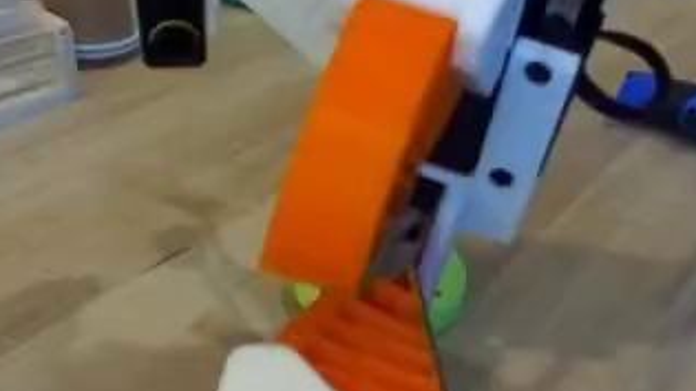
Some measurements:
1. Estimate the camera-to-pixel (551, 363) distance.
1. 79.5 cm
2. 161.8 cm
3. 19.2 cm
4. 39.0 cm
4.
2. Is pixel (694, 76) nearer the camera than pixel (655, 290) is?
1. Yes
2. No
2.
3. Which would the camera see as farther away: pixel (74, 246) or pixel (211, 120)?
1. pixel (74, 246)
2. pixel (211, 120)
2.
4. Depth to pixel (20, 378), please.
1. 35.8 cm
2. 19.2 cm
1.
